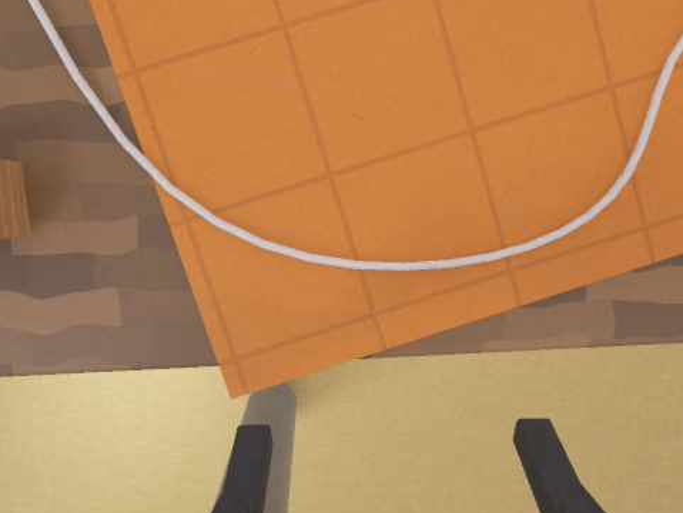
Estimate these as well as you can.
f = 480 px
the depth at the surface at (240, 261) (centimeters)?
19.4cm
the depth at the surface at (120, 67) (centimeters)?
18.3cm
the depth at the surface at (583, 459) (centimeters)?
94.6cm
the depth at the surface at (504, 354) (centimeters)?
91.2cm
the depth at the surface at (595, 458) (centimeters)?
94.7cm
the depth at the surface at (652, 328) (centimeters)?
20.9cm
